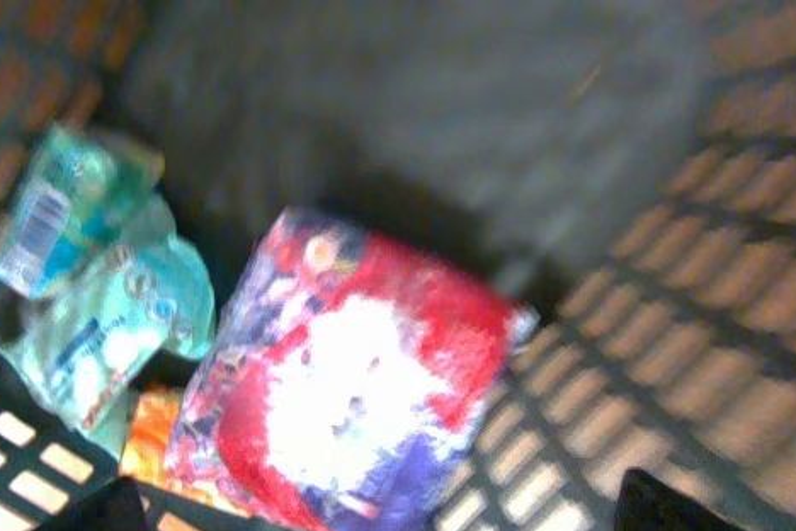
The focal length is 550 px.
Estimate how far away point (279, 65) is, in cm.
26.1
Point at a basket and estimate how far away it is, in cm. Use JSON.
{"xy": [716, 371], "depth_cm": 17.0}
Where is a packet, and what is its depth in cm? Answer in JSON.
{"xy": [94, 176], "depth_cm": 23.2}
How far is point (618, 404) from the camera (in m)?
0.199
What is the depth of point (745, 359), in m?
0.163
